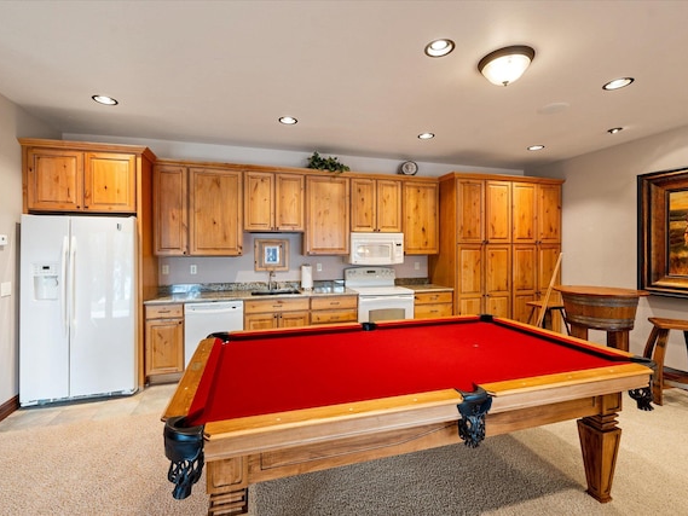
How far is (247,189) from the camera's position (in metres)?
3.75

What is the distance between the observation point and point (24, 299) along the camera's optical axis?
108 inches

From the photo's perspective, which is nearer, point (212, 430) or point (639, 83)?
point (212, 430)

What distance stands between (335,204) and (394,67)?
6.57ft

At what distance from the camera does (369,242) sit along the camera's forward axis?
13.6ft

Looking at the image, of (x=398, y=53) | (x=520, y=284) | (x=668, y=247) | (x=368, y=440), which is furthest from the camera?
(x=520, y=284)

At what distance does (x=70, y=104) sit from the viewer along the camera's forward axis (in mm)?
2755

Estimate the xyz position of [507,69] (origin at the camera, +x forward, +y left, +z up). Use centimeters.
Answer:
(205, -102, 118)

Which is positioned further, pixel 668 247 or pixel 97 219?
pixel 668 247

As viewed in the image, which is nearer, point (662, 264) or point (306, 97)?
point (306, 97)

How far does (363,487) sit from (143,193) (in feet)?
10.3

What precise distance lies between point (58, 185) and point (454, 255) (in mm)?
4268

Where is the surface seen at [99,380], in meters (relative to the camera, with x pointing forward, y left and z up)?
(2.94, 2.23, -1.11)

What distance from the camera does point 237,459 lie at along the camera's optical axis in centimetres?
109

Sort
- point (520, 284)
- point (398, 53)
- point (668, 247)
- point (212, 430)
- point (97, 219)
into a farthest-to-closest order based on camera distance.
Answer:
point (520, 284) > point (668, 247) > point (97, 219) > point (398, 53) > point (212, 430)

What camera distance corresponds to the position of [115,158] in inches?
121

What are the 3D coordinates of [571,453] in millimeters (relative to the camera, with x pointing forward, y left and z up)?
(2186, -1507, -1300)

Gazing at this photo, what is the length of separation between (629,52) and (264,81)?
2.38 m

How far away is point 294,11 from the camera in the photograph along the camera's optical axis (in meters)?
1.68

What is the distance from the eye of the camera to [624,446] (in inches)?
89.7

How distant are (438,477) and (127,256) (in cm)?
306

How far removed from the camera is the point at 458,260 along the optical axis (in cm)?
420

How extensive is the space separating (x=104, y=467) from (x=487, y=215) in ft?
14.7
